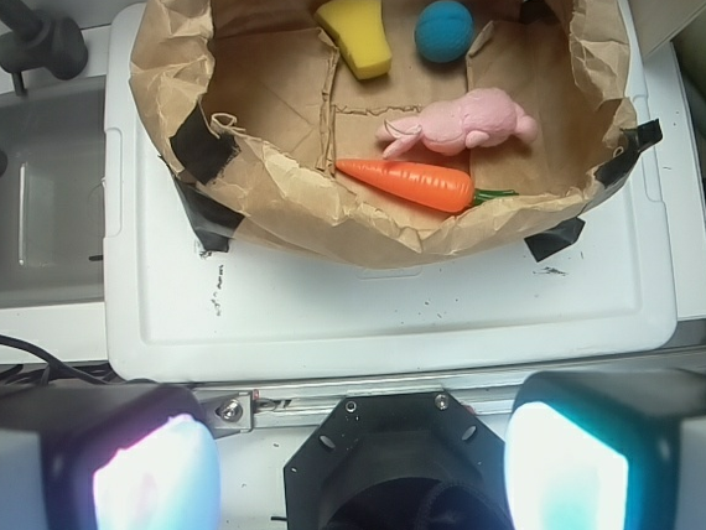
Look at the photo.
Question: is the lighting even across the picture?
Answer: no, there are very bright, washed-out glowing patches near the bottom left and bottom right.

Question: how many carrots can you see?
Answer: just one

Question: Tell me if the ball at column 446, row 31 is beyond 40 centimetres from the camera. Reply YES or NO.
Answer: NO

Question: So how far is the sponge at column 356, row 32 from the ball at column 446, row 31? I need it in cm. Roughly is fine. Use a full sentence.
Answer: A straight line from the sponge at column 356, row 32 to the ball at column 446, row 31 would be 6 centimetres long.

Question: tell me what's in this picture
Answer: a crumpled brown paper bag taped open on a white plastic surface, holding a pink rabbit-like toy, an orange carrot, a blue ball and a yellow spongy block, with the gripper's dark parts along the bottom.

